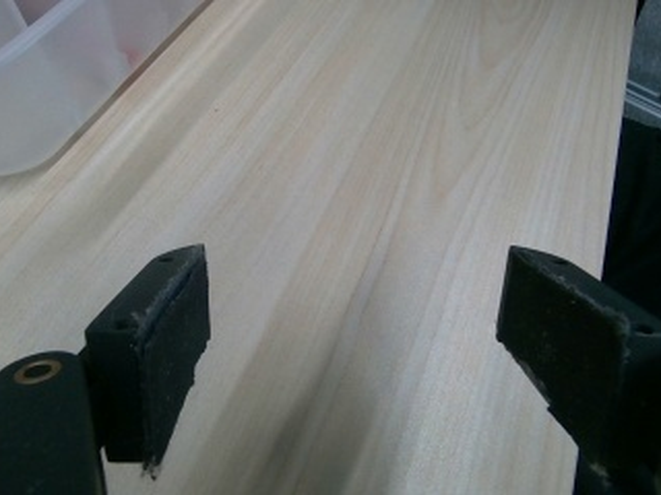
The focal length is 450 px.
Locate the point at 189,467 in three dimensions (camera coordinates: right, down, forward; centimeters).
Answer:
(-3.9, 6.0, 12.1)

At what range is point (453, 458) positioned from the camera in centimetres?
13.5

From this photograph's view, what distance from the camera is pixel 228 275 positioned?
14.6 cm

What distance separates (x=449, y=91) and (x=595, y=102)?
7.6cm

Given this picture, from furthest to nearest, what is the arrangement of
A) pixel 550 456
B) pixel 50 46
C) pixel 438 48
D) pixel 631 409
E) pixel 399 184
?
1. pixel 438 48
2. pixel 399 184
3. pixel 550 456
4. pixel 50 46
5. pixel 631 409

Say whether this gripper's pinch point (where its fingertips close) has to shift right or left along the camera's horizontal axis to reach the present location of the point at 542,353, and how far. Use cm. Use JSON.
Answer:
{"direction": "right", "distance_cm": 3.4}

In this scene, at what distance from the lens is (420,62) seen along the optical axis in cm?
20.6

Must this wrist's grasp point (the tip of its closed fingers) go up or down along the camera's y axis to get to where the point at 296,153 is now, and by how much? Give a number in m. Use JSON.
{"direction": "up", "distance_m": 0.044}

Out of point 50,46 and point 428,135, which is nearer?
point 50,46

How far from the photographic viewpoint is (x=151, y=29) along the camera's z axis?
0.164 metres

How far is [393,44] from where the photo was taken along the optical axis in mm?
209

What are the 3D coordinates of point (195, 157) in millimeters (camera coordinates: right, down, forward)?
(-50, -33, 162)

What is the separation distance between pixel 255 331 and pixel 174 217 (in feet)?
0.158

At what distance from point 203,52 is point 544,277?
162 millimetres

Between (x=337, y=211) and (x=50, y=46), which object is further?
(x=337, y=211)

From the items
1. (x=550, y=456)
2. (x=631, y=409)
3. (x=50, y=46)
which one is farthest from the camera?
(x=550, y=456)

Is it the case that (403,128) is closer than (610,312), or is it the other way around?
(610,312)

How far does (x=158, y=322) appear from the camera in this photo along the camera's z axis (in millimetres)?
70

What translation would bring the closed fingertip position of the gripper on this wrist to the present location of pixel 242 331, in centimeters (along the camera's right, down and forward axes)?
(-3.3, 1.9, 2.6)

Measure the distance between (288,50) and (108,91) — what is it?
7.7cm

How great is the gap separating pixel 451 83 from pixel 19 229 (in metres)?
0.181

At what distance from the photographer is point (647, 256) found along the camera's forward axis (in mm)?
272

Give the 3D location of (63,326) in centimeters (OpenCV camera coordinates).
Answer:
(-7.9, 2.4, 12.9)

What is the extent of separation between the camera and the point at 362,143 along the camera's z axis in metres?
0.180

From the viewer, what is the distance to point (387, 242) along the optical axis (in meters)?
0.163

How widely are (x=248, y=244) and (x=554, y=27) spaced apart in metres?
0.203

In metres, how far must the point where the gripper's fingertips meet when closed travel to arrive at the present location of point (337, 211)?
0.055
